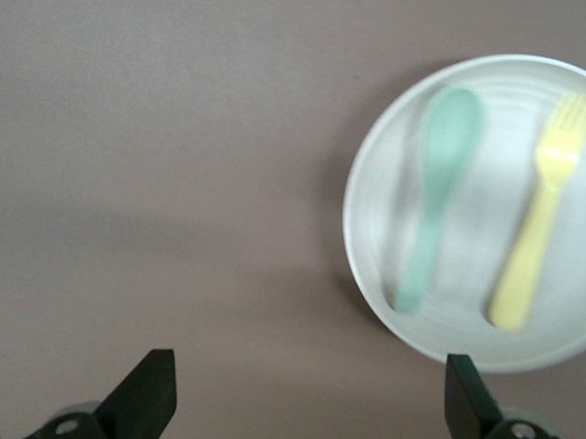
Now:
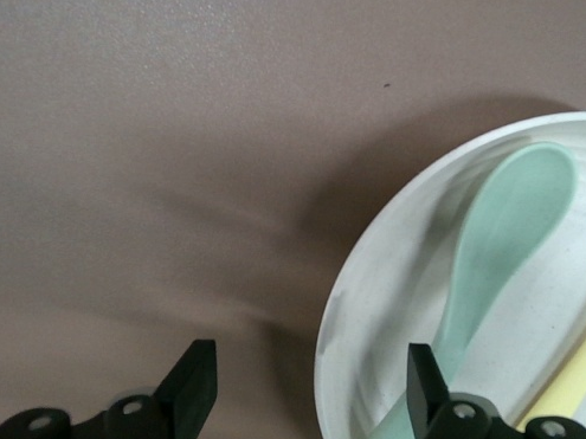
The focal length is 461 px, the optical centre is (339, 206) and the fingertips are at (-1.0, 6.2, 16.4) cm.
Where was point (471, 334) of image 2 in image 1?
[443, 216]
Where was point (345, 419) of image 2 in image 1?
[379, 289]
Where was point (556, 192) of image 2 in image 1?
[473, 114]
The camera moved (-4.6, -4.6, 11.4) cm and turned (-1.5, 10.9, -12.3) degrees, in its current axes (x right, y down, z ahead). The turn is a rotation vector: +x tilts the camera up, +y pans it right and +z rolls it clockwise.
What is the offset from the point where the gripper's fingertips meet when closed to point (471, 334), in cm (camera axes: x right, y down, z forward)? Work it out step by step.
In image 1: (443, 216)
Lens distortion: small
Corrected for the turn = (443, 216) rotated by (1.5, -10.9, 12.3) degrees = (351, 216)
Parallax in x = 351 - 471 = -120 px
Pixels from centre = 351 - 339 = 12 px
Depth = (focal length * move right - pixels from centre * move ahead) / parallax = (461 * (-4.6) - 12 * 11.4) / (-120) = (-2120.6 - 136.8) / (-120) = -2257.4 / (-120) = 18.8 cm
Right of the camera = (x - centre x) * depth / focal length = (471 - 339) * 18.8 / 461 = 5.4 cm
Down from the camera = (y - centre y) * depth / focal length = (334 - 206) * 18.8 / 461 = 5.2 cm
Offset = (right, down, depth) - fingertips = (5.4, 5.2, 18.8) - (-1.0, 6.2, 16.4) = (6.4, -1.0, 2.4) cm
Would closing now pinch that exact spot? no
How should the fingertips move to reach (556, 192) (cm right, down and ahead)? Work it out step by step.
In image 1: (473, 114)
Lens distortion: small
Corrected for the turn = (473, 114) rotated by (1.5, -10.9, 12.3) degrees = (400, 126)
Parallax in x = 400 - 556 = -156 px
Pixels from centre = 400 - 339 = 61 px
Depth = (focal length * move right - pixels from centre * move ahead) / parallax = (461 * (-4.6) - 61 * 11.4) / (-156) = (-2120.6 - 695.4) / (-156) = -2816 / (-156) = 18.1 cm
Right of the camera = (x - centre x) * depth / focal length = (556 - 339) * 18.1 / 461 = 8.5 cm
Down from the camera = (y - centre y) * depth / focal length = (192 - 206) * 18.1 / 461 = -0.5 cm
Offset = (right, down, depth) - fingertips = (8.5, -0.5, 18.1) - (-1.0, 6.2, 16.4) = (9.5, -6.7, 1.7) cm
Would closing now pinch that exact spot? no
